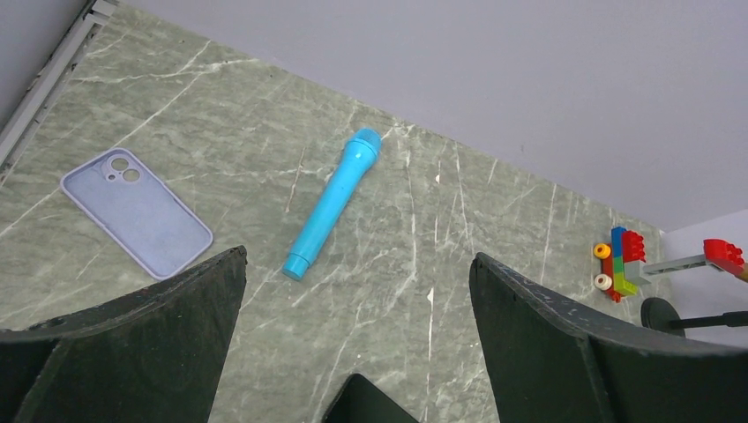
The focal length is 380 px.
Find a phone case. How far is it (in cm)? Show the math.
Pixel: (113, 187)
Endpoints: (111, 236), (163, 184)
Apparent size = √((163 − 111)² + (236 − 184)²) = 74 px
Actual size ≈ 7.7 cm
Depth = focal length × actual size ÷ apparent size = 380 × 7.7 ÷ 74 = 39.5 cm
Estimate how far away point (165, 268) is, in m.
0.406
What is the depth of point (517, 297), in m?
0.100
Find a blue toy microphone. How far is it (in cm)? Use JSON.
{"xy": [364, 143], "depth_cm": 52.7}
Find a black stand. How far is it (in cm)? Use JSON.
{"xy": [661, 319], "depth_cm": 72.3}
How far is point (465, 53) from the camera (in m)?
0.518
